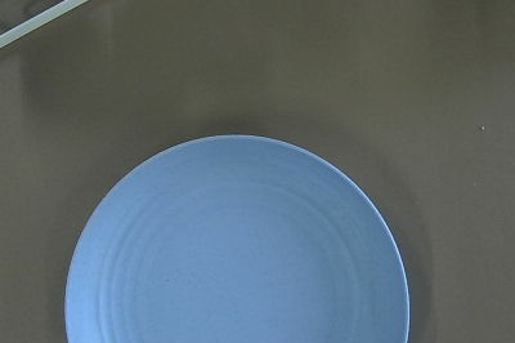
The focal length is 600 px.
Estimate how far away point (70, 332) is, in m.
0.394
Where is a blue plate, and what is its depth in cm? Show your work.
Location: (238, 293)
Edge pixels: (66, 299), (407, 299)
Apparent size = 407 − 66 = 341 px
True size ≈ 22.4 cm
Depth = focal length × true size / apparent size = 600 × 22.4 / 341 = 39.4 cm
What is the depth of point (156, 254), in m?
0.415
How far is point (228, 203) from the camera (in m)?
0.414
